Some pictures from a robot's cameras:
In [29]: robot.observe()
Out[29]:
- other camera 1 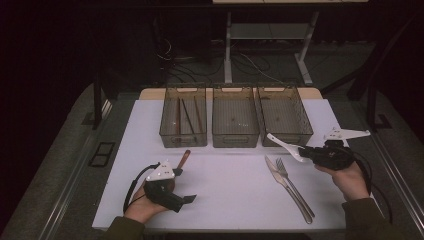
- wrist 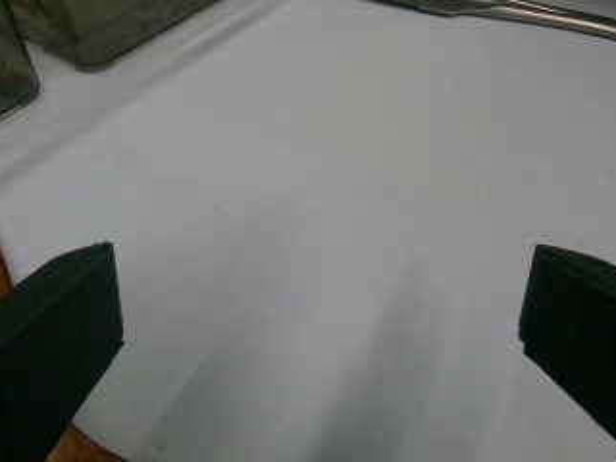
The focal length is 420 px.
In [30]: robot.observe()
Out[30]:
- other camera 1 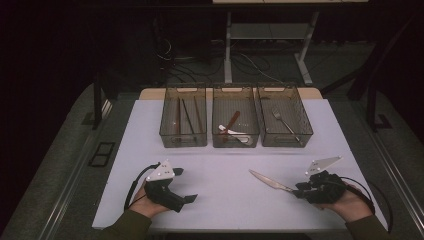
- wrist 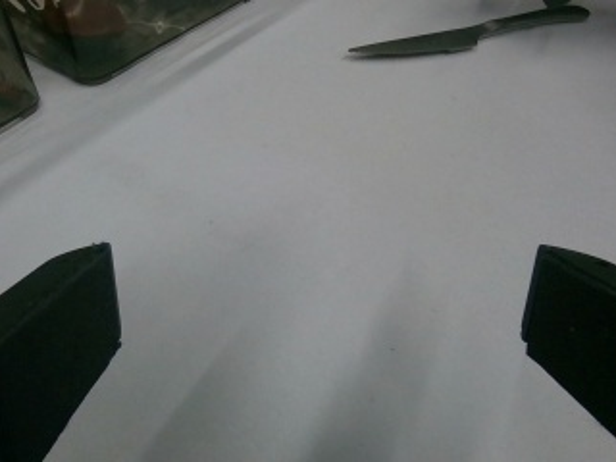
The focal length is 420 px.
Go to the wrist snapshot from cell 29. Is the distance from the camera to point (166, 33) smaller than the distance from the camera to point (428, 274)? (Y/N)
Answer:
N.
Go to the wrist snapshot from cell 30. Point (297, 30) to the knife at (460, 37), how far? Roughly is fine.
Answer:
Around 112 mm, point to point.
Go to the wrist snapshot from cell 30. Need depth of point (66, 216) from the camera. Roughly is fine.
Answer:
Close to 154 mm.
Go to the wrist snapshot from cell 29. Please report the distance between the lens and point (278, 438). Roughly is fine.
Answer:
118 mm.
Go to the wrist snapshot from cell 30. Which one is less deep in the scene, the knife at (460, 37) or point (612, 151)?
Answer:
The nearer one is point (612, 151).
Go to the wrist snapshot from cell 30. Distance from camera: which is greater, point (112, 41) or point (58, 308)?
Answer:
Point (112, 41) lies farther out.
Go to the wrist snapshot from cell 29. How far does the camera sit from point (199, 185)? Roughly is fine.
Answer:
168 mm.
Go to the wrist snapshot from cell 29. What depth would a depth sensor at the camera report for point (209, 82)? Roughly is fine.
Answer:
The camera is 210 mm from point (209, 82).
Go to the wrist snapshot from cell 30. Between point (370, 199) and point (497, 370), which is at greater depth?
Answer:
The farther one is point (370, 199).
